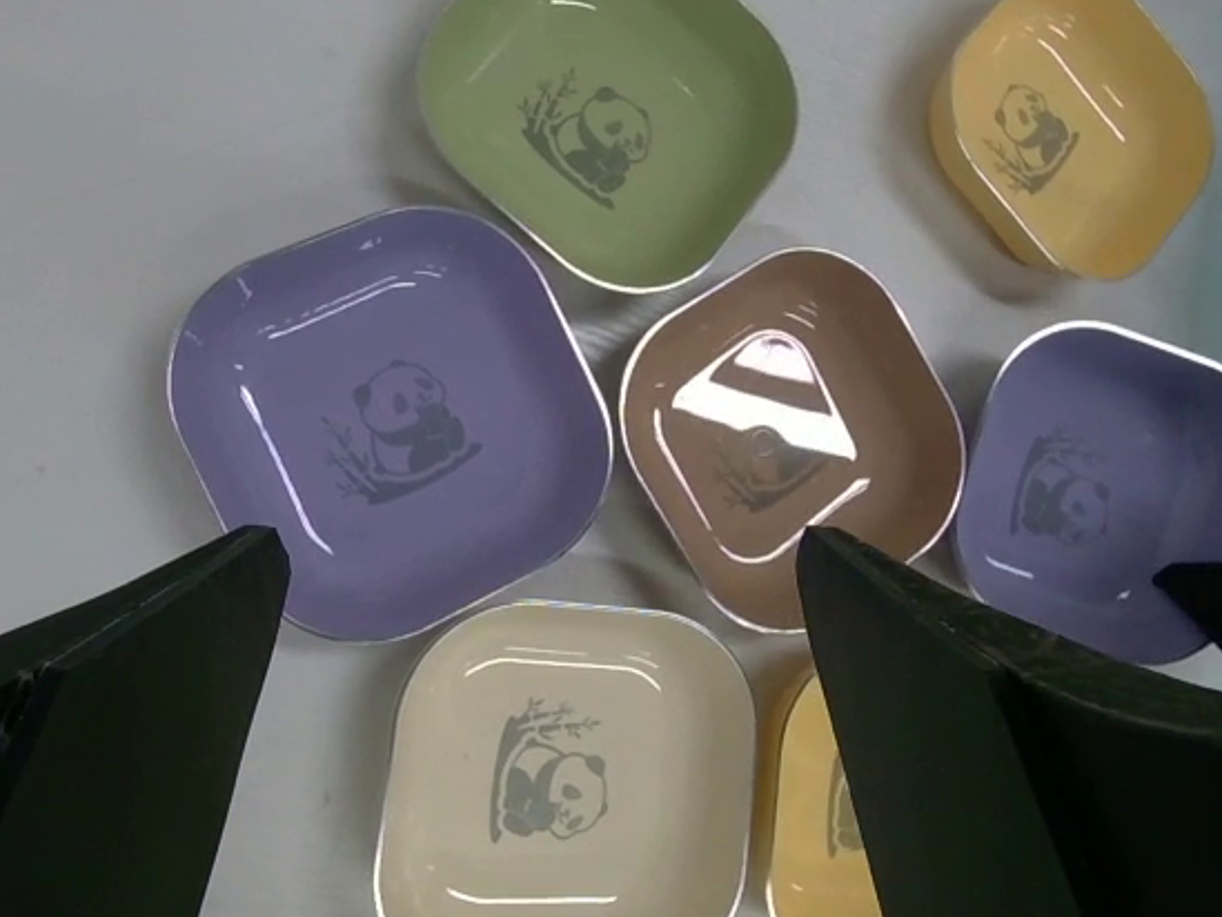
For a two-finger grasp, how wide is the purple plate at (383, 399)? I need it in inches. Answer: Around 5.6 inches, I'd say.
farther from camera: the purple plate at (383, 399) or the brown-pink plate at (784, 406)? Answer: It would be the brown-pink plate.
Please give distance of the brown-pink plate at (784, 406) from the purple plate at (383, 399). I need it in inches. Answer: About 7.0 inches apart.
